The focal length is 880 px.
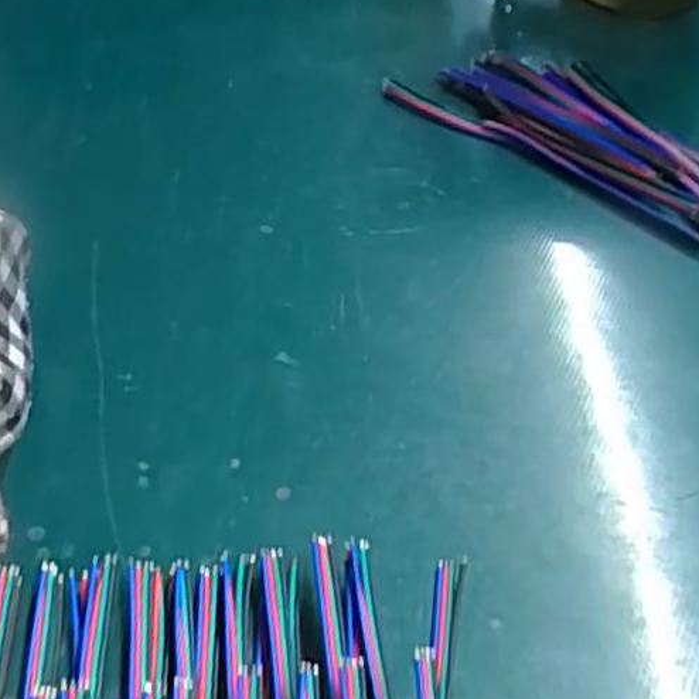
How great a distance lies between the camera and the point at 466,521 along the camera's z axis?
0.240 m

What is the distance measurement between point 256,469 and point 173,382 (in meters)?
0.040

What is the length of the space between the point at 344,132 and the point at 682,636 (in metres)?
0.211

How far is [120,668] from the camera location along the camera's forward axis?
215 mm

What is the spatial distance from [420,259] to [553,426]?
3.02 inches

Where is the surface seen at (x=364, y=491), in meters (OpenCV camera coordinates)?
(0.004, 0.040, 0.246)

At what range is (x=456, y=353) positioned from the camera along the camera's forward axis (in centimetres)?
27.6

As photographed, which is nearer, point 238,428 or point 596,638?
point 596,638

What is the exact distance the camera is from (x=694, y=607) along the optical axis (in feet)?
0.746

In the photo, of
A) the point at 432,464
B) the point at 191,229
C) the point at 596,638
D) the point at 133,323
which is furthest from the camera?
the point at 191,229

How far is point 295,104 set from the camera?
352mm

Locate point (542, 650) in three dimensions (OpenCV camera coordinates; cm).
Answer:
(4.9, 7.6, 22.0)

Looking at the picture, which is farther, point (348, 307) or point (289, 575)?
point (348, 307)

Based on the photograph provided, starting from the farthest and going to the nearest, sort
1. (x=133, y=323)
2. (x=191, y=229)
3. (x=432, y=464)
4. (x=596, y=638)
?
(x=191, y=229) > (x=133, y=323) > (x=432, y=464) > (x=596, y=638)

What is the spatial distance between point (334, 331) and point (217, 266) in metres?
0.048

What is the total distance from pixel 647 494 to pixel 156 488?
0.454 ft

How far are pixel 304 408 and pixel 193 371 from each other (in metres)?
0.037

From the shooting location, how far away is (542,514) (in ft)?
0.792

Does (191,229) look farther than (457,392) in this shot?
Yes

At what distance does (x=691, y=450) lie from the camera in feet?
0.840

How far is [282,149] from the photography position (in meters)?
0.332

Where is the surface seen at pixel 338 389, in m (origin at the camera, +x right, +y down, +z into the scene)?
(-0.003, 0.012, 0.266)

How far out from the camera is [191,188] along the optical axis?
1.060 ft
